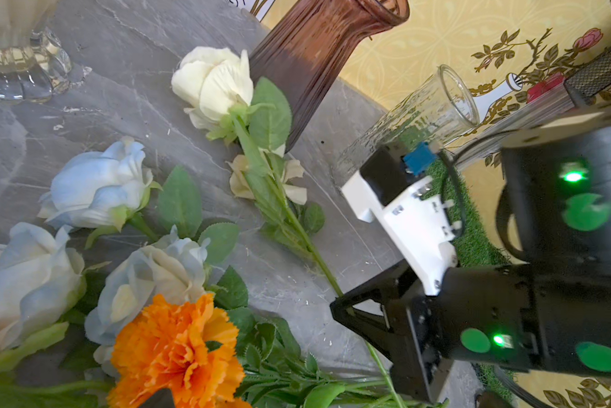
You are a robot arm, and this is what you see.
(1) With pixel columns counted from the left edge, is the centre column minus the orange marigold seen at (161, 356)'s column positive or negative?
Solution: Positive.
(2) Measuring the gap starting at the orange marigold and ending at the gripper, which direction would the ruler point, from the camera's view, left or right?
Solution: Right.
